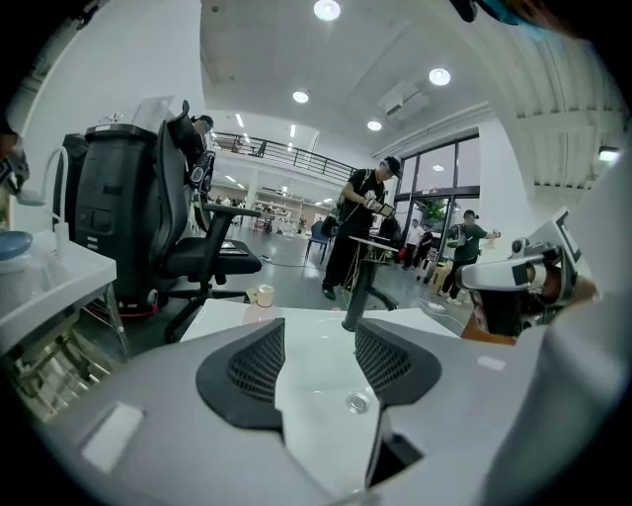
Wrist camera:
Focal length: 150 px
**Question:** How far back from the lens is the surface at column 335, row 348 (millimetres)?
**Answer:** 275 millimetres

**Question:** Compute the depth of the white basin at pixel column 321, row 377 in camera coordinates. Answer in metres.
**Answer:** 0.206 metres

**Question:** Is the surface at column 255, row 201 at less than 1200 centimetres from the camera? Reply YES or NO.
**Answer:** YES

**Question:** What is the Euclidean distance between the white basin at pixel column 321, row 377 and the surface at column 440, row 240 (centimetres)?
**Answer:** 507.2 centimetres

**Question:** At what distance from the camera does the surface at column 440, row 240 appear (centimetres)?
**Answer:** 369.3 centimetres

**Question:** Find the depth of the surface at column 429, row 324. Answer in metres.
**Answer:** 0.402 metres

